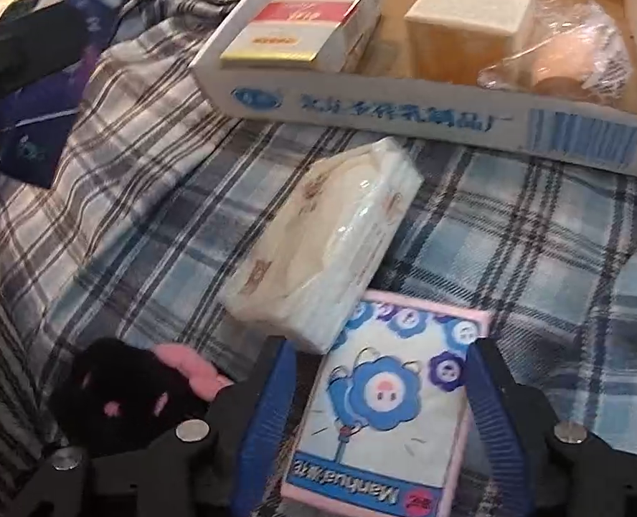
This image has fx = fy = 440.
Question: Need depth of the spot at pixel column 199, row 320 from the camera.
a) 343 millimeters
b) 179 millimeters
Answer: b)

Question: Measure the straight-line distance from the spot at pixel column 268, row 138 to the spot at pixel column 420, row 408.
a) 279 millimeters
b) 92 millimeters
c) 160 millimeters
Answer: c)

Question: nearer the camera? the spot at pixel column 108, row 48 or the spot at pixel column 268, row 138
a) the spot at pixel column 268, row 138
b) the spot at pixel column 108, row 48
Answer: a)

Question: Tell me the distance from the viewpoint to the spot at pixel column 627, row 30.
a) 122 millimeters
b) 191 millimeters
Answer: b)

